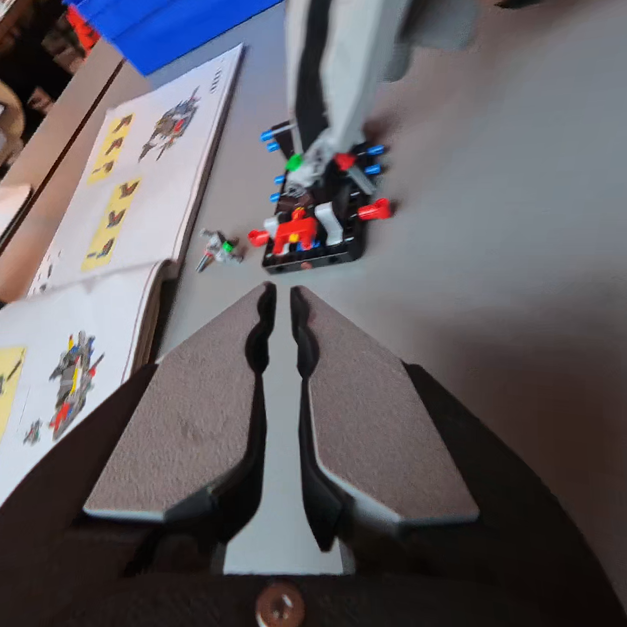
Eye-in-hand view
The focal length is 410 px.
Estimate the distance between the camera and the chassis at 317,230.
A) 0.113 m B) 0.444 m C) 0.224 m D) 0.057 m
C
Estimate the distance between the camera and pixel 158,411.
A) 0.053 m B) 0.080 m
B
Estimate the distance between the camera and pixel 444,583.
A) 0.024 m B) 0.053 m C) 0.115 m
B
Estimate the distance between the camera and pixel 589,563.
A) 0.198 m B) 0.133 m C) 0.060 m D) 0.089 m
C
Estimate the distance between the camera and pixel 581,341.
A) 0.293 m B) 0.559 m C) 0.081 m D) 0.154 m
D
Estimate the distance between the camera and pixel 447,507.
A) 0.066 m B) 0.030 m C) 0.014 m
A
